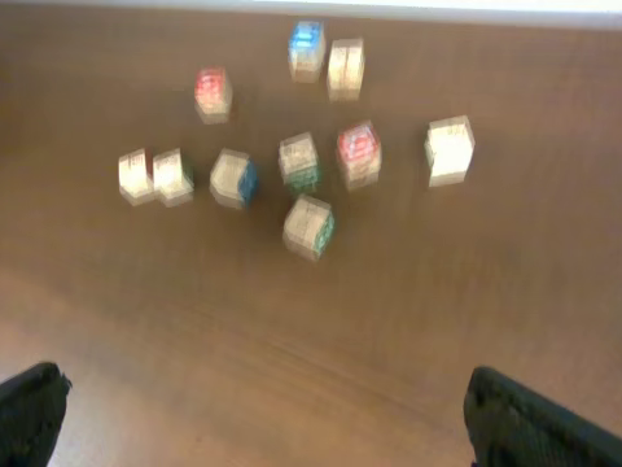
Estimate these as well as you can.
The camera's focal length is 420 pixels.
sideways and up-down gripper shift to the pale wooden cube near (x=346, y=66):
Right 8.0 cm, up 4.8 cm.
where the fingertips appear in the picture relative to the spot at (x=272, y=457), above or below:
Above.
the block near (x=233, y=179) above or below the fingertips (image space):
Above.
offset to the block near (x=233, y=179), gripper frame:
Left 2.9 cm, down 4.7 cm, forward 30.5 cm.
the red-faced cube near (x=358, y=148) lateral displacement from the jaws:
Right 8.1 cm.
